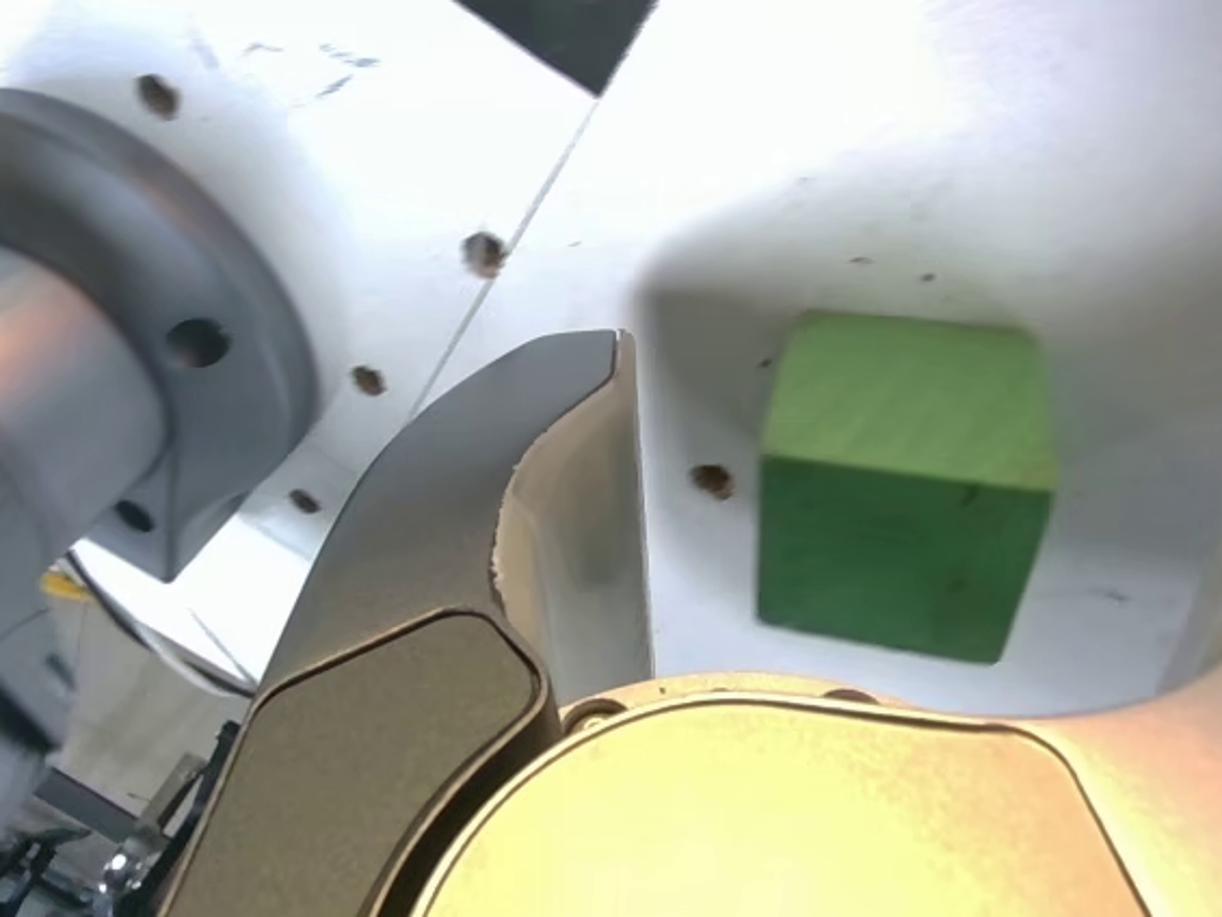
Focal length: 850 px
- object length the green cube located at x=907, y=483 (inches): 2
